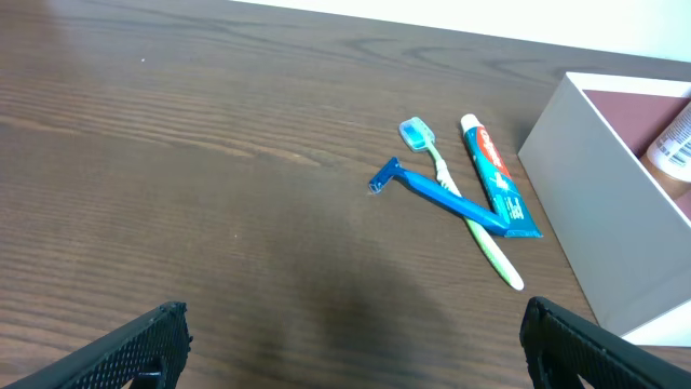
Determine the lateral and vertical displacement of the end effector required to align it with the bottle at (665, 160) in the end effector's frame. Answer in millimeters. Right: 282 millimeters, down: 36 millimeters
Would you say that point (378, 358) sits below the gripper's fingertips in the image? Yes
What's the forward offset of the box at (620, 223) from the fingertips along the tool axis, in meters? 0.120 meters
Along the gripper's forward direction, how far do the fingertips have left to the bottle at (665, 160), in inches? 8.7 inches
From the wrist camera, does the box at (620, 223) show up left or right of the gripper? Right
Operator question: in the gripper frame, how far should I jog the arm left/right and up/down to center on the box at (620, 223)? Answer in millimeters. Right: 173 millimeters, down: 41 millimeters
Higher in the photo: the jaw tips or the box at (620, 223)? The box at (620, 223)
